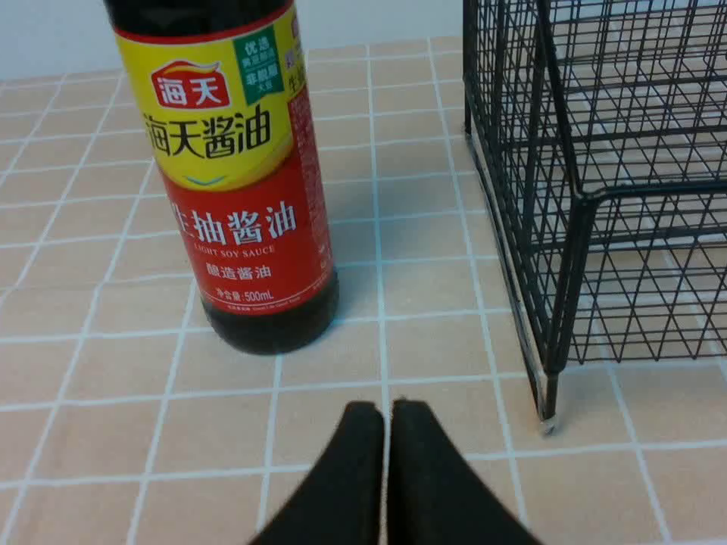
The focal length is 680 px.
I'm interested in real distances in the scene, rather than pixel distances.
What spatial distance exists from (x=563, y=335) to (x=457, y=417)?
0.067 metres

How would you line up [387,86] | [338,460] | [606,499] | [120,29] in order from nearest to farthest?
[338,460]
[120,29]
[606,499]
[387,86]

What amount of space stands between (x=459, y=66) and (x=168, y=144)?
0.333 m

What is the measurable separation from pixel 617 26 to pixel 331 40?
0.761 feet

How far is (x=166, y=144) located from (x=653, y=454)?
0.216 metres

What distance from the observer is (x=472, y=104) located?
426 millimetres

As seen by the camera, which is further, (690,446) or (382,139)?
(382,139)

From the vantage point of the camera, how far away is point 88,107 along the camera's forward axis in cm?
52.5

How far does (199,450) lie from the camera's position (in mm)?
280

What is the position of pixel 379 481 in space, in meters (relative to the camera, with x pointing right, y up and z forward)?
(0.002, -0.028, 0.090)

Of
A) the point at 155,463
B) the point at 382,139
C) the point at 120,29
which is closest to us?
the point at 120,29

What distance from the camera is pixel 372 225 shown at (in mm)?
385

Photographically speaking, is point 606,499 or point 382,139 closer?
point 606,499

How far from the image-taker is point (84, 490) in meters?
0.270

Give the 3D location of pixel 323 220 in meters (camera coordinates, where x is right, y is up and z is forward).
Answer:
(-0.017, 0.023, 0.300)

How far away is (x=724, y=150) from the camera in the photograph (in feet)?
1.320

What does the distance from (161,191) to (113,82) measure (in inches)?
6.96

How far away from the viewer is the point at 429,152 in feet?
1.440

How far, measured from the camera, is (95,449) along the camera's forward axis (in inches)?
11.23

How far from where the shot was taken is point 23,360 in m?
0.328

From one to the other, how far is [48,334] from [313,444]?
154 mm

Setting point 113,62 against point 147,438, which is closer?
point 147,438

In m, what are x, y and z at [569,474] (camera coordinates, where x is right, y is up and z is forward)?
(0.078, -0.076, 0.257)
